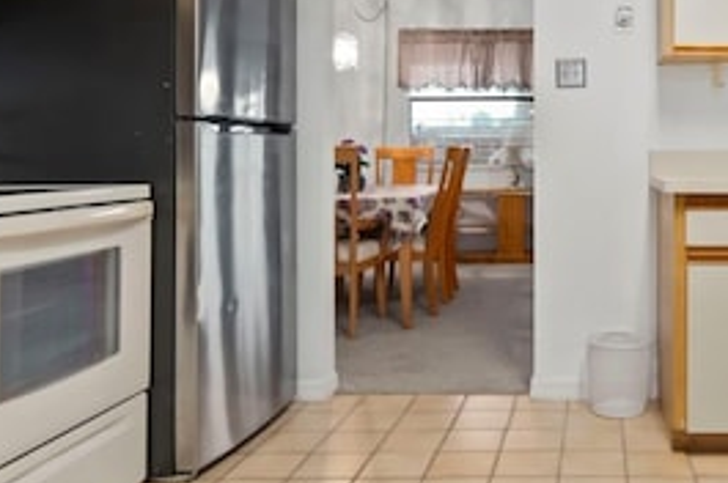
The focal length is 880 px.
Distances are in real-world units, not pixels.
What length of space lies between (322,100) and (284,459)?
1.31 meters

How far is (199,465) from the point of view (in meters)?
2.81

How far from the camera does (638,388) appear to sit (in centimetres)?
312

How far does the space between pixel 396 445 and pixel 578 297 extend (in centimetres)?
88

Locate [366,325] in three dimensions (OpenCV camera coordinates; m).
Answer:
(0.04, 0.43, 4.86)

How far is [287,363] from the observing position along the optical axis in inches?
132

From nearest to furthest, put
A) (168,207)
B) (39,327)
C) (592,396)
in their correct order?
(39,327) → (168,207) → (592,396)

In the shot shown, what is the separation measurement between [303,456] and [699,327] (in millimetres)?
1308

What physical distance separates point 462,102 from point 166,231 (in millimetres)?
5361

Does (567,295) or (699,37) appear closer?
(699,37)

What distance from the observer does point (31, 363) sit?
224 cm

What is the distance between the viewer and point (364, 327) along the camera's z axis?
4.78 m

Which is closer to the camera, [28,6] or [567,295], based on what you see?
[28,6]

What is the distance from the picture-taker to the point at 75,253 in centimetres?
235

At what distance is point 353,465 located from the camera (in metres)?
2.85

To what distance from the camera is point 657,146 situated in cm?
316

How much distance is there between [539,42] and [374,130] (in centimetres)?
464

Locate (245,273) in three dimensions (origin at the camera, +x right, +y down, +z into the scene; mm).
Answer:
(-355, 88, 2960)

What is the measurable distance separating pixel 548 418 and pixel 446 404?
41 cm

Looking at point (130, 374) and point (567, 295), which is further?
point (567, 295)

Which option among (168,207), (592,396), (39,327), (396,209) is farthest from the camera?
(396,209)

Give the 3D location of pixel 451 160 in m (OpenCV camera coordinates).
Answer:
(0.53, -0.48, 5.17)

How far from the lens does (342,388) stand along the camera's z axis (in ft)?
12.1
